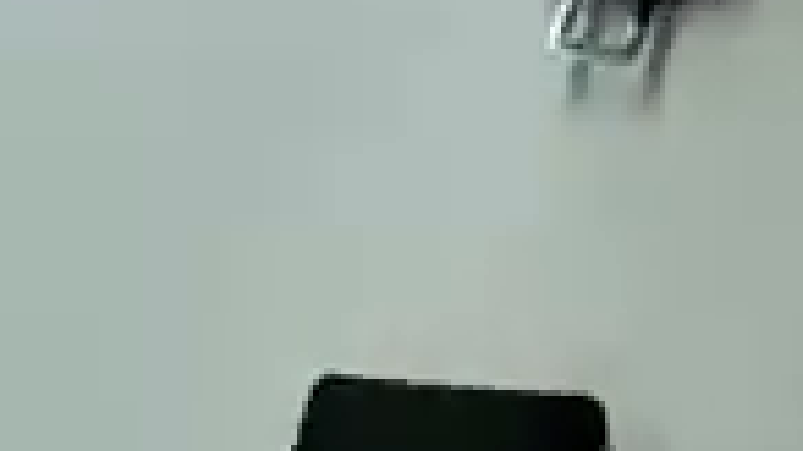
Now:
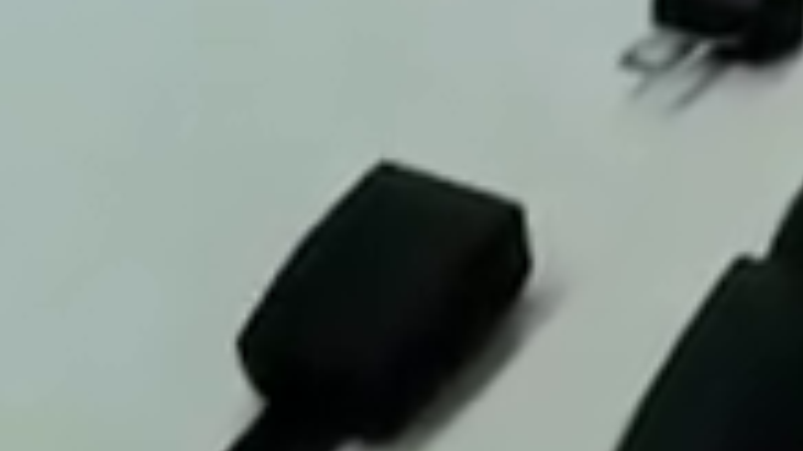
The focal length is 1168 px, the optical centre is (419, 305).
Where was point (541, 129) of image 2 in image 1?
[473, 191]
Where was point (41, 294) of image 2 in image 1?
out of view
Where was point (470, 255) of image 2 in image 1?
out of view
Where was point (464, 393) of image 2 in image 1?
out of view
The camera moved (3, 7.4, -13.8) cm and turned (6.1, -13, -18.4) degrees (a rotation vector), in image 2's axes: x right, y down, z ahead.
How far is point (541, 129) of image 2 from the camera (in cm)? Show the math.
Match in image 1: (473, 191)
Lens distortion: small
Without the rotation = (473, 191) rotated by (-6.1, 13, 18.4) degrees = (756, 379)
Shift in y = 379 − 129 = 250 px
Pixels from centre = 379 − 305 = 74 px
Depth = (focal length × move down − pixels from centre × move ahead) ÷ shift = (1168 × 7.4 − 74 × (-13.8)) ÷ 250 = (8643.2 − (-1021.2)) ÷ 250 = 9664.4 ÷ 250 = 38.7 cm
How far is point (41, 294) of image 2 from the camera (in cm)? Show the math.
Match in image 1: out of view, so can't triangulate
Estimated depth ≈ 34.9 cm
